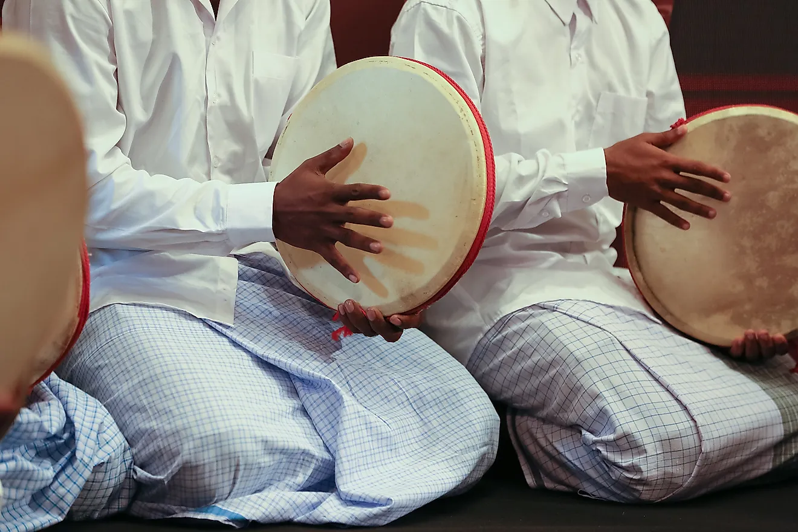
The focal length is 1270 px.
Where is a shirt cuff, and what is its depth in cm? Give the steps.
Location: (251, 213)
Edge pixels: (246, 245), (254, 182)
Span in the image = √((254 - 246)² + (245 - 182)²) = 64 px
True span ≈ 7.5 cm
Depth = focal length × true span / span in the image = 1270 × 7.5 / 64 = 148.8 cm
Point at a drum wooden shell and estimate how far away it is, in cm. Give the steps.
Location: (406, 162)
Edge pixels: (384, 57), (408, 311)
Span in the image = √((408 - 384)² + (311 - 57)²) = 255 px
True span ≈ 30.1 cm
Depth = focal length × true span / span in the image = 1270 × 30.1 / 255 = 149.9 cm
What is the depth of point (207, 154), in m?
1.655
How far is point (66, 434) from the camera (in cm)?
140.5
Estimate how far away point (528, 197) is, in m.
1.662
